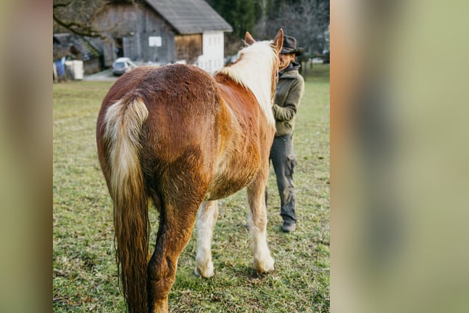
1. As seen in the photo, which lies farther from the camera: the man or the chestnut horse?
man
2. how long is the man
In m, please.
1.80
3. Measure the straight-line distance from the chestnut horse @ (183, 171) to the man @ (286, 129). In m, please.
2.18
